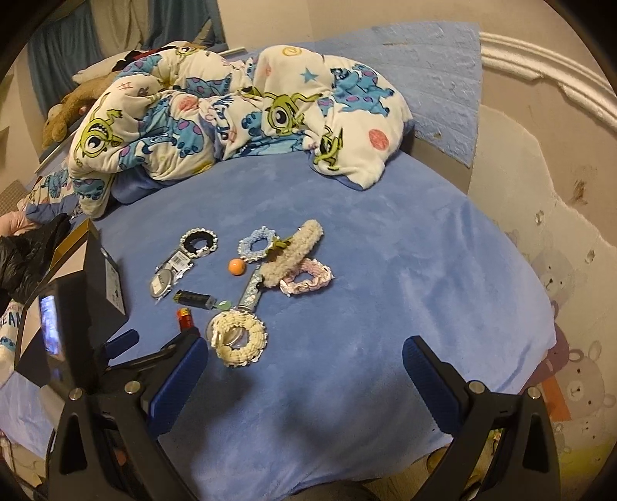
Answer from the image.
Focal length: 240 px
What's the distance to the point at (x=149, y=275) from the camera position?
39 centimeters

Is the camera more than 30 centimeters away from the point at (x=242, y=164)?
Yes

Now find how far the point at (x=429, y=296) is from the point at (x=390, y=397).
13 centimeters

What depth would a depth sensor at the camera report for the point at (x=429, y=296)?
26 centimeters

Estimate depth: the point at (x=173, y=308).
32 centimeters

